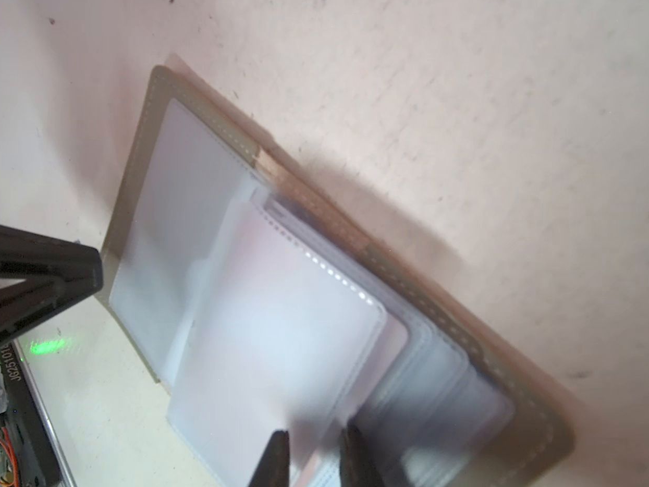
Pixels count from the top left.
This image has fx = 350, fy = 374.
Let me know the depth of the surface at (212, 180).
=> Roughly 11.5 cm.
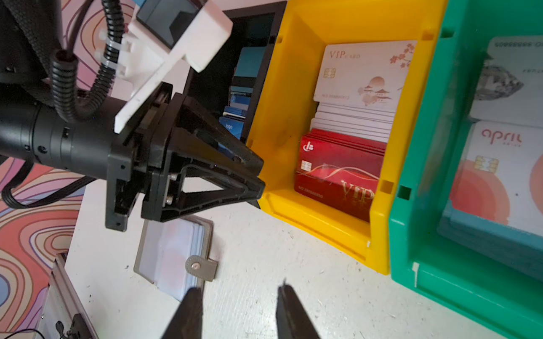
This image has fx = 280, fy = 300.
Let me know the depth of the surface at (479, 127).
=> Roughly 20.4 cm.
